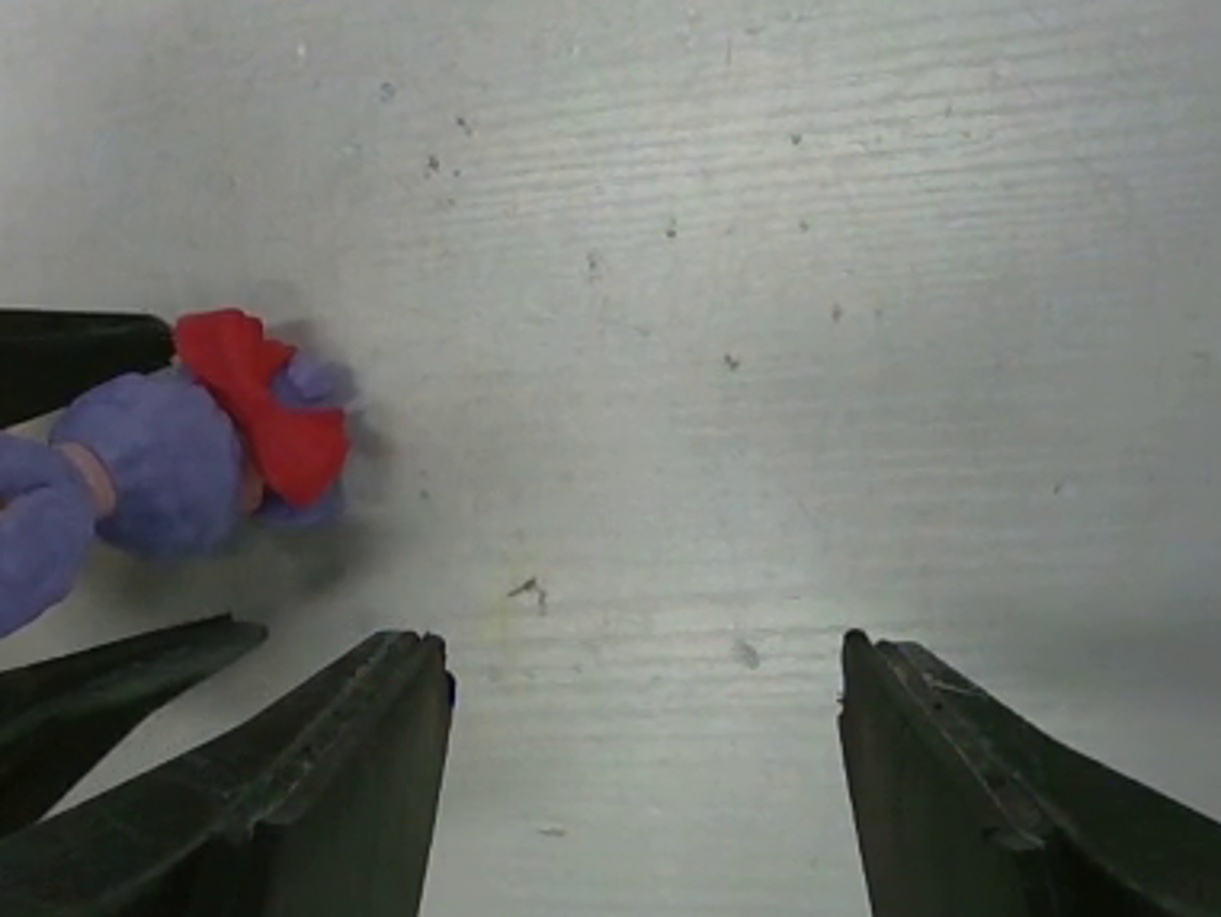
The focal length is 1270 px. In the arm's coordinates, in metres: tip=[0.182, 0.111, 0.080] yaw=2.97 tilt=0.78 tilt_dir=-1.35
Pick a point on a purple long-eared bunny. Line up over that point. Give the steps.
Purple long-eared bunny: at (145, 469)
Going straight down, the gripper lands at: (794, 473)
Error right in the picture: about -0.103 m
Error up in the picture: about 0.001 m
Picture right, in the arm's axes = (cos(yaw), sin(yaw)) = (cos(2.97), sin(2.97)) = (-0.985, 0.171)
Picture up, in the arm's axes = (-sin(yaw), cos(yaw)) = (-0.171, -0.985)
Move = error right * picture right + error up * picture up = -0.103 * (-0.985, 0.171) + 0.001 * (-0.171, -0.985) = (0.101, -0.019) m
New position = tip + move = (0.182, 0.111) + (0.101, -0.019) = (0.283, 0.092) m
Distance to move = sqrt(0.101^2 + (-0.019)^2) = 0.103 m
Lined up already (within 0.02 m)? 0.103 >= 0.02, so no
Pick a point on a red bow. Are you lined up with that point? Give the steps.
Red bow: at (229, 357)
Going straight down, the gripper lands at: (794, 473)
Error right in the picture: about -0.106 m
Error up in the picture: about 0.018 m
Picture right, in the arm's axes = (cos(yaw), sin(yaw)) = (cos(2.97), sin(2.97)) = (-0.985, 0.171)
Picture up, in the arm's axes = (-sin(yaw), cos(yaw)) = (-0.171, -0.985)
Move = error right * picture right + error up * picture up = -0.106 * (-0.985, 0.171) + 0.018 * (-0.171, -0.985) = (0.101, -0.036) m
New position = tip + move = (0.182, 0.111) + (0.101, -0.036) = (0.283, 0.075) m
Distance to move = sqrt(0.101^2 + (-0.036)^2) = 0.107 m
Lined up (within 0.02 m)? 0.107 >= 0.02, so no
